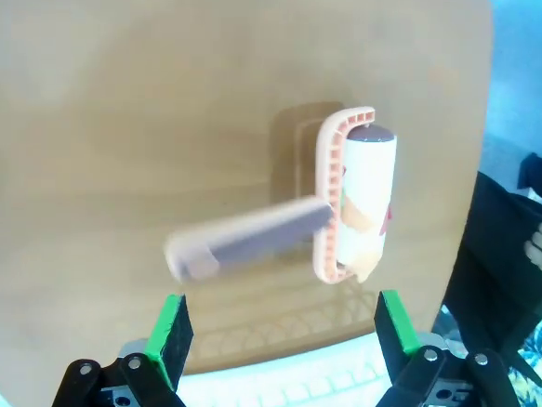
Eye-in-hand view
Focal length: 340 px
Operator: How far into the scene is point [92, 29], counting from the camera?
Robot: 6.6 in
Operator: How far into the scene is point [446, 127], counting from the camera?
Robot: 10.6 in
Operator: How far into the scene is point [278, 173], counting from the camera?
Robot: 9.7 in
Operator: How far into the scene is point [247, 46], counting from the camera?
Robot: 8.0 in
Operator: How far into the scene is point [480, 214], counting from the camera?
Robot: 25.5 in
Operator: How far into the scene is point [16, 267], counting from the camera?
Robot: 8.6 in
